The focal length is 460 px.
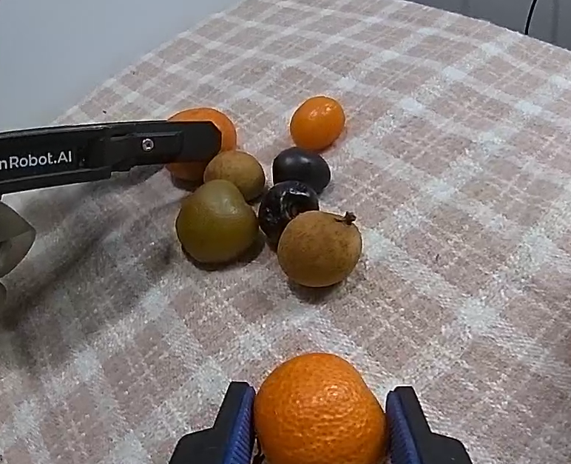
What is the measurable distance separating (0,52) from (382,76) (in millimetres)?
298

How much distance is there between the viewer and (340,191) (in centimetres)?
19.8

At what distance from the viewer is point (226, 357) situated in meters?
0.155

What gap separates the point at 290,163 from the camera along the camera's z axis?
0.193 m

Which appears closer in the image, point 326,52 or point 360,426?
point 360,426

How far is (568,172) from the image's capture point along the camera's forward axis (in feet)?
0.555

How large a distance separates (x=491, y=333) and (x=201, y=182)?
0.504ft

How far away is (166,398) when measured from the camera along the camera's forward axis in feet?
0.493

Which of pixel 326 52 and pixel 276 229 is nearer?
pixel 276 229

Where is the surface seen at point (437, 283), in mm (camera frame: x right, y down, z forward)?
(54, 18, 155)

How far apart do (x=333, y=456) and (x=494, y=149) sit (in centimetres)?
15.5

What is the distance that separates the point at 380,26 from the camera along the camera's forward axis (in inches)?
11.60

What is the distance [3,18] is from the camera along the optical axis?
28.6 centimetres

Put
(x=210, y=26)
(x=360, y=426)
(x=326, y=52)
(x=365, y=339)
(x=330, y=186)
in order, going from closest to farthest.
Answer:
(x=360, y=426), (x=365, y=339), (x=330, y=186), (x=326, y=52), (x=210, y=26)

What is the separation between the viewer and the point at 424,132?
20.9 centimetres

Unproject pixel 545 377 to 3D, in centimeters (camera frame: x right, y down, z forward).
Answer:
(8.1, 4.4, 12.1)

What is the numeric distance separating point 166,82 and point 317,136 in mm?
168

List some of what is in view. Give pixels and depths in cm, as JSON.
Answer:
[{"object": "smaller mandarin", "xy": [320, 422], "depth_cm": 9.9}, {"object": "kumquat", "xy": [316, 122], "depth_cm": 21.3}]
